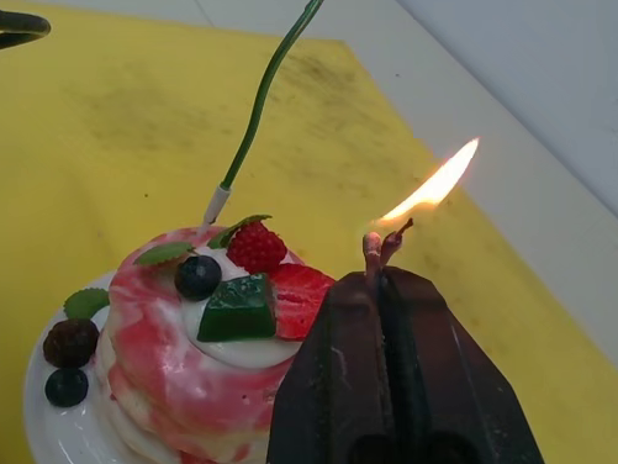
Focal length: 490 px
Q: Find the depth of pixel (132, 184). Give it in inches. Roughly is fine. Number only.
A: 11
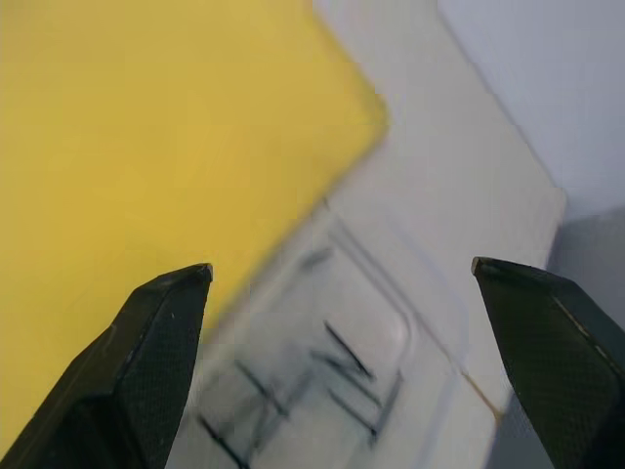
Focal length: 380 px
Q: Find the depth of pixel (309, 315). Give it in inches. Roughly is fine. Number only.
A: 10
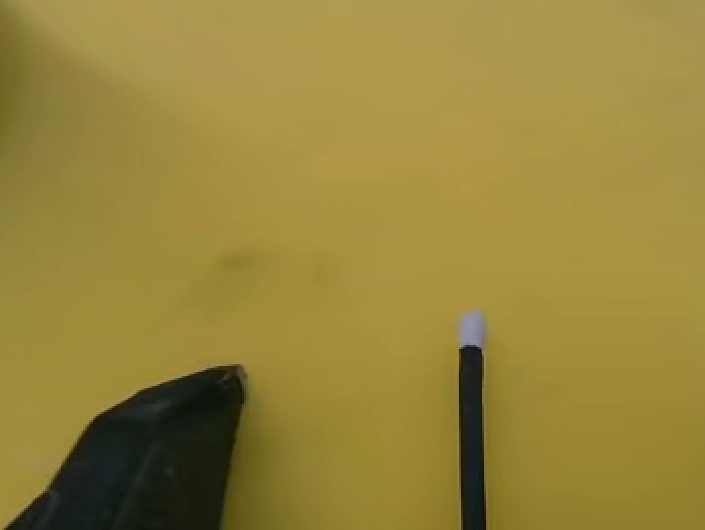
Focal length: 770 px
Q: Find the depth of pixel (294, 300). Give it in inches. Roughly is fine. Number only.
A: 4
